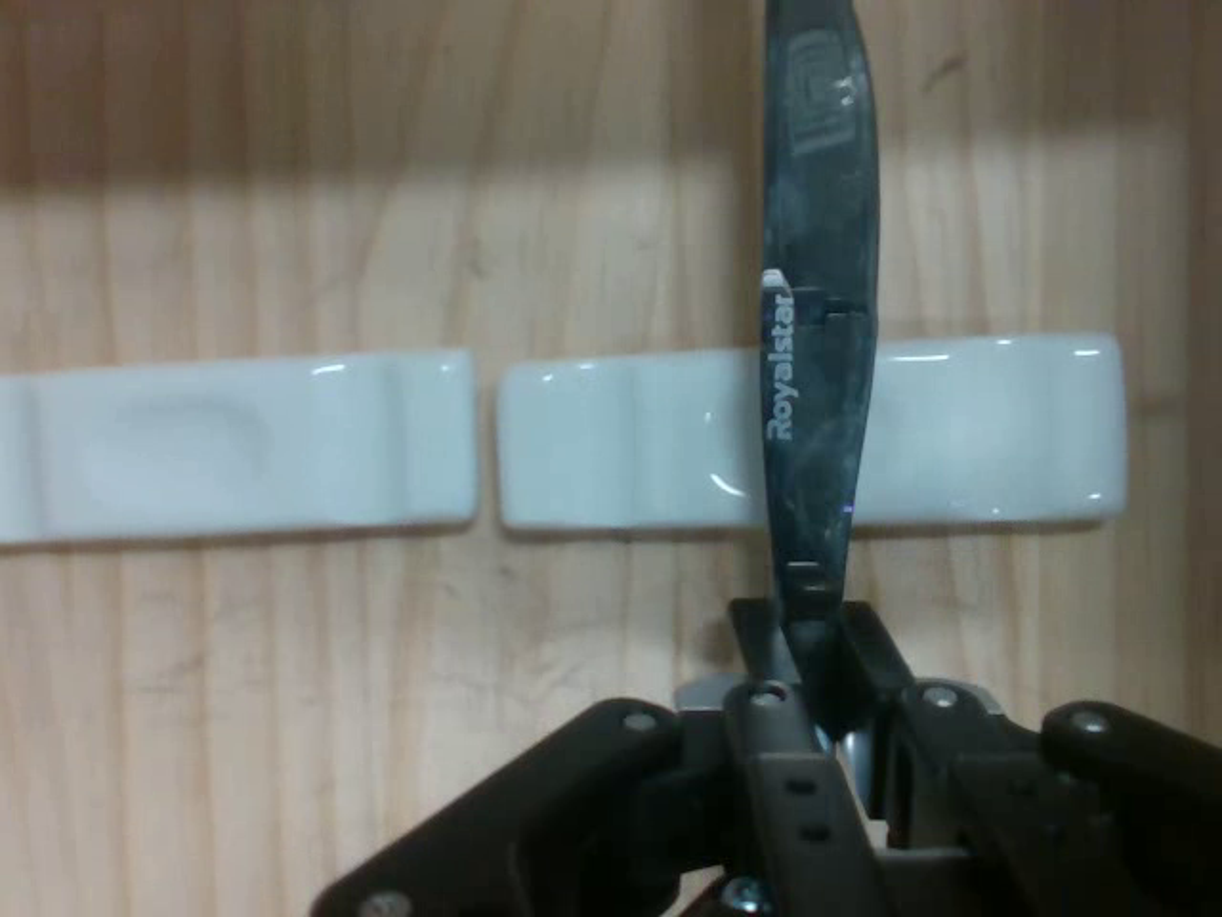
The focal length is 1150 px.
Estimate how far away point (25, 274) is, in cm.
24.8
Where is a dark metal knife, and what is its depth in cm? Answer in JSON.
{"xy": [820, 287], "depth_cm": 18.3}
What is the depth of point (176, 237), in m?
0.244
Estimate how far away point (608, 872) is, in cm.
12.8
